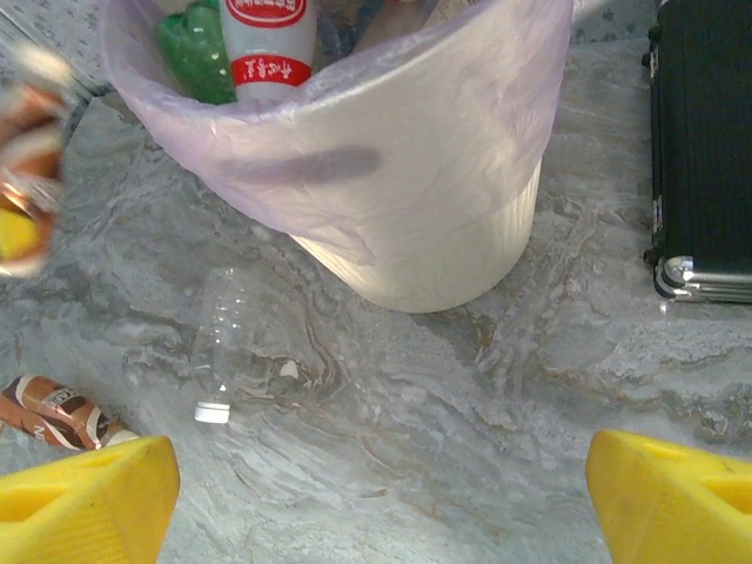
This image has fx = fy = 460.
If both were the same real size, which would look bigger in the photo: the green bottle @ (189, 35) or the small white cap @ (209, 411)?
the green bottle
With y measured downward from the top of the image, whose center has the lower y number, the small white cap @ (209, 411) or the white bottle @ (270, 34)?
the white bottle
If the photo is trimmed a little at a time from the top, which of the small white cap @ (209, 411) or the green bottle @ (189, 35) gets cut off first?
the green bottle
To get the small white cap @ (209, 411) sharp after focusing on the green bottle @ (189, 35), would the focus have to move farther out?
yes
